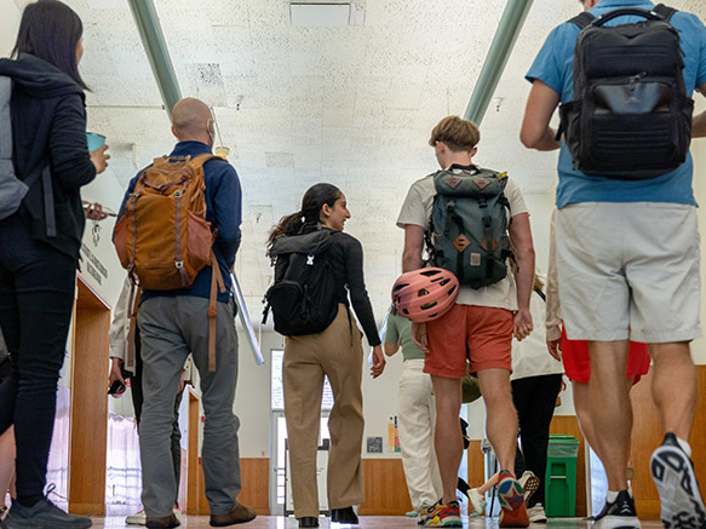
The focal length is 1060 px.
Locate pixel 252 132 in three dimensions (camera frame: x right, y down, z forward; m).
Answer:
(-0.92, -1.21, 9.71)

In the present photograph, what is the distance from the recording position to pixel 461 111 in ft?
30.3

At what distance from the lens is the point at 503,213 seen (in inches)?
137

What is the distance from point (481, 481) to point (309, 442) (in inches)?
375

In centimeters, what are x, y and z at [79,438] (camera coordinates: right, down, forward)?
(-244, 155, 941)

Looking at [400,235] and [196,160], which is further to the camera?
[400,235]

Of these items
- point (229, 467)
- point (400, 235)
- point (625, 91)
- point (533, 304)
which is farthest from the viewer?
point (400, 235)

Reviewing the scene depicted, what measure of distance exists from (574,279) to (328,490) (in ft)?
5.18

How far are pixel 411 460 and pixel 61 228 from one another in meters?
3.55

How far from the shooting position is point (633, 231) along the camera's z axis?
2.56 metres

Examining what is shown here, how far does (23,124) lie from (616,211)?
152 cm

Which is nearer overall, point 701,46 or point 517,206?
point 701,46

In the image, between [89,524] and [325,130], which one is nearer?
[89,524]

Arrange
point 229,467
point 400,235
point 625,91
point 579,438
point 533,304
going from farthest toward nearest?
1. point 400,235
2. point 579,438
3. point 533,304
4. point 229,467
5. point 625,91

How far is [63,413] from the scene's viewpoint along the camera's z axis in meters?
8.40

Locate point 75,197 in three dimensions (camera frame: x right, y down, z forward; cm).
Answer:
(-74, -18, 282)

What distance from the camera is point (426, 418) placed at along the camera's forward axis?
5.99 meters

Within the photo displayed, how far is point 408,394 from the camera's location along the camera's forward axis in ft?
19.5

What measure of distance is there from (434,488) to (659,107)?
3833mm

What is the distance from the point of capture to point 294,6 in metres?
7.23

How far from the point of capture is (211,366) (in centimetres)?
327

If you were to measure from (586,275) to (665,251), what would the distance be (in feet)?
0.63

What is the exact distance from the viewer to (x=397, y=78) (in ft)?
27.9
